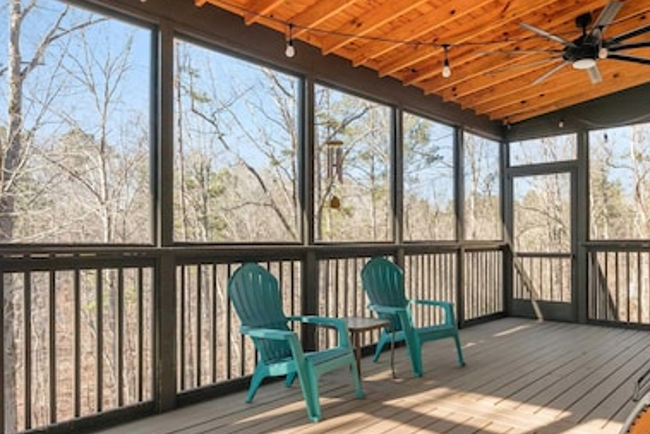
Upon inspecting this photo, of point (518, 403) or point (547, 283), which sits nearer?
point (518, 403)

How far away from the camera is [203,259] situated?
3876 mm

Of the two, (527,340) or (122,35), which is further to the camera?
(527,340)

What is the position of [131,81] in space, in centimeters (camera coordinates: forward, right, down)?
(388, -135, -94)

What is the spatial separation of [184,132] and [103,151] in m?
0.69

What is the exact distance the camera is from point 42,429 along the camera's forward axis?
3009mm

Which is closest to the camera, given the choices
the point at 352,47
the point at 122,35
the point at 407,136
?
the point at 122,35

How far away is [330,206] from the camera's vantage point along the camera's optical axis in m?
5.20

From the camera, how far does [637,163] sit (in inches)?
253

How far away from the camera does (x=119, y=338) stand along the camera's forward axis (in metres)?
3.55

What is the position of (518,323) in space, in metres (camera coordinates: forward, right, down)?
(6.84, 2.58, 1.42)

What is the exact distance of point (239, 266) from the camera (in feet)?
13.1

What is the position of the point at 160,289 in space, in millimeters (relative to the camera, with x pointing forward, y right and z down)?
(3593, -1092, 488)

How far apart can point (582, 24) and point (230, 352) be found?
4.13 meters

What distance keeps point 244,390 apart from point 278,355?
25.9 inches

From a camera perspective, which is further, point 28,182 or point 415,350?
point 415,350

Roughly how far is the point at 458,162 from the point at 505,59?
5.32 feet

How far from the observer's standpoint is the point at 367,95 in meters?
5.44

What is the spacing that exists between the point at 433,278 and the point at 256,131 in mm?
2734

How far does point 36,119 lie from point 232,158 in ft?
4.98

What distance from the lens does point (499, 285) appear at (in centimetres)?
737

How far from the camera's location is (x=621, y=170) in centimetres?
652

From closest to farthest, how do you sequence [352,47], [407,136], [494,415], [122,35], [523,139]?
[494,415], [122,35], [352,47], [407,136], [523,139]
